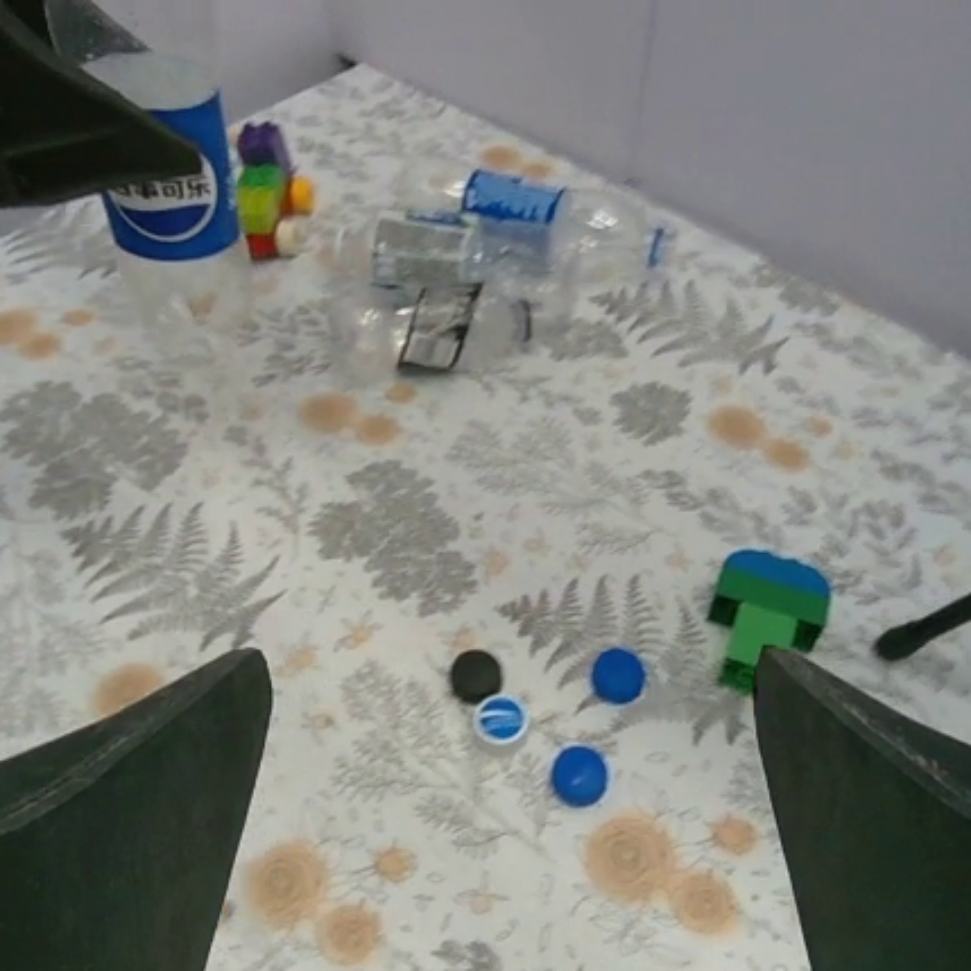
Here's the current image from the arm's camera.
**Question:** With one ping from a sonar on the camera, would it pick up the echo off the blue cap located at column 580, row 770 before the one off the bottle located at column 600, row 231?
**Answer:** yes

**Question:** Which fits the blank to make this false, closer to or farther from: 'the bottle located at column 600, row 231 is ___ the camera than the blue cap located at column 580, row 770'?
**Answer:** closer to

